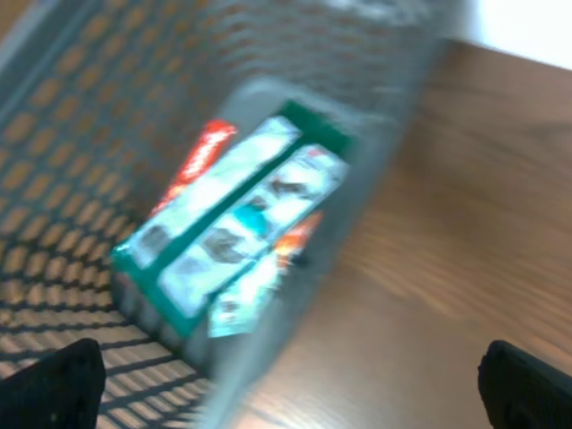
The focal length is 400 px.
Operator: Tell me how far into the scene the packet located at (205, 239) sits, measured from the camera.
Robot: Around 0.434 m.
Operator: I'm curious how long the packet located at (205, 239) is.
Robot: 0.293 m.
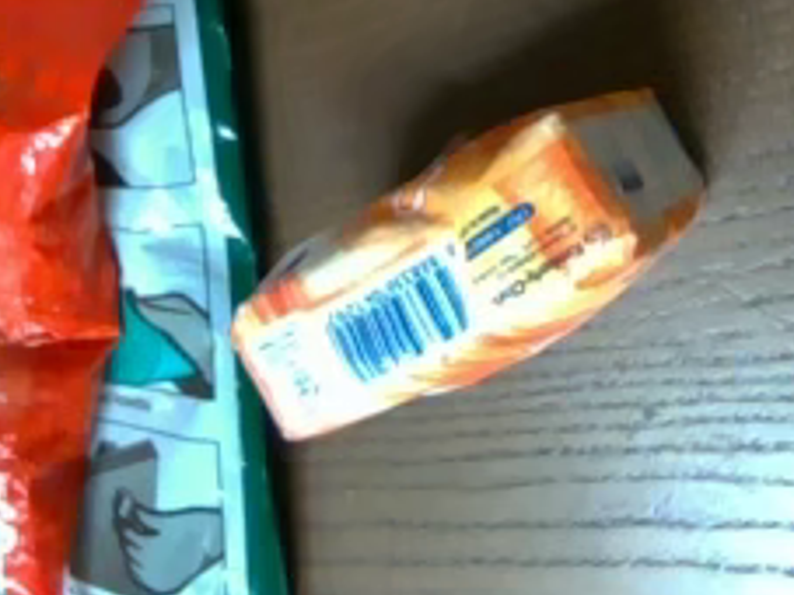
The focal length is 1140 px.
Operator: Tell me how far into the scene the packet located at (421, 299) sits, measured from the camera.
Robot: Around 0.178 m.
